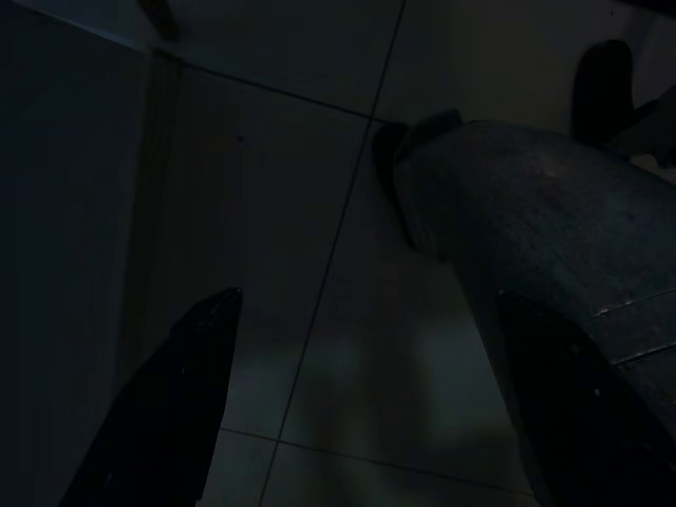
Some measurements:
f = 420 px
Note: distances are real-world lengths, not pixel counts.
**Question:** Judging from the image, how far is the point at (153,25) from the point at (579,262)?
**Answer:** 21.6 inches

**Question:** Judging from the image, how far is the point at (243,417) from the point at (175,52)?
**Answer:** 21.5 inches

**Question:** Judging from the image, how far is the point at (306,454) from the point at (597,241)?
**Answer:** 26.9 inches

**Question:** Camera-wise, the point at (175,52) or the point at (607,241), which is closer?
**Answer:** The point at (607,241)

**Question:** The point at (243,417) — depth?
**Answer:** 27.1 inches

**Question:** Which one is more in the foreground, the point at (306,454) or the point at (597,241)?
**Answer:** The point at (597,241)

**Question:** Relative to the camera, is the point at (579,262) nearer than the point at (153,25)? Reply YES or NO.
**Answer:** YES

